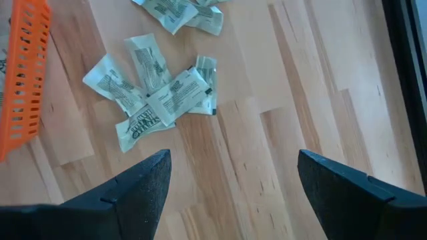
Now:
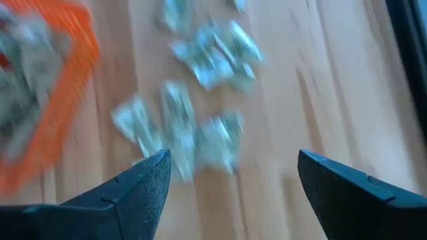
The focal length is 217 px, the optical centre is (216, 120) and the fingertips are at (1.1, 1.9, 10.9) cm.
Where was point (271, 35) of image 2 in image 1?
out of view
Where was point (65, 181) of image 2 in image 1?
[54, 151]
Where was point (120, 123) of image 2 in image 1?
[93, 83]
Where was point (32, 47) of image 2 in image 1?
out of view
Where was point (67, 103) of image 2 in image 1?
[30, 69]
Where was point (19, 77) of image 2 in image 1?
out of view
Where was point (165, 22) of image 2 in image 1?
out of view
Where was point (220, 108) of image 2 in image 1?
[193, 56]
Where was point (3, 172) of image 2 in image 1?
out of view
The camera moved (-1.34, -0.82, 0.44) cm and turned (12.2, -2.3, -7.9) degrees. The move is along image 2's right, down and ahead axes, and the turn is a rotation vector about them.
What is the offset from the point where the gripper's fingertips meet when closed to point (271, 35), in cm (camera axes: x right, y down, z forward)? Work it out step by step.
Same point in image 1: out of view, so can't triangulate
Estimated depth ≈ 25.3 cm
Right of the camera = (x - centre x) × depth / focal length = (271 - 216) × 25.3 / 217 = 6.4 cm
Down from the camera = (y - centre y) × depth / focal length = (35 - 120) × 25.3 / 217 = -9.9 cm
Offset = (right, down, depth) - fingertips = (6.4, -9.9, 25.3) - (1.1, 1.9, 10.9) = (5.3, -11.8, 14.4) cm
Between the fingers? no
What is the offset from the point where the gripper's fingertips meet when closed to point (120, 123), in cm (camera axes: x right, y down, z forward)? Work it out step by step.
Same point in image 1: (93, 83)
Lens distortion: small
Corrected for the turn = (93, 83) rotated by (-12.2, 2.3, 7.9) degrees = (109, 114)
Parallax in x = 109 - 120 = -11 px
Pixels from centre = 109 - 216 = -107 px
Depth = (focal length × move right - pixels from centre × move ahead) / parallax = (217 × (-1.34) - (-107) × 0.44) / (-11) = (-290.78 - (-47.08)) / (-11) = -243.7 / (-11) = 22.2 cm
Right of the camera = (x - centre x) × depth / focal length = (120 - 216) × 22.2 / 217 = -9.8 cm
Down from the camera = (y - centre y) × depth / focal length = (123 - 120) × 22.2 / 217 = 0.3 cm
Offset = (right, down, depth) - fingertips = (-9.8, 0.3, 22.2) - (1.1, 1.9, 10.9) = (-10.9, -1.6, 11.3) cm
Between the fingers? no
